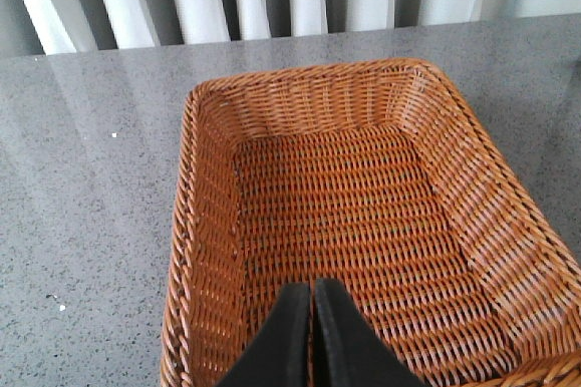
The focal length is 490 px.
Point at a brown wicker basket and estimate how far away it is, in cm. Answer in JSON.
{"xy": [201, 169], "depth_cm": 38.5}
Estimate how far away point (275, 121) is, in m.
0.48
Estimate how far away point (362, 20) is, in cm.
68.5
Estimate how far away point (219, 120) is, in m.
0.46
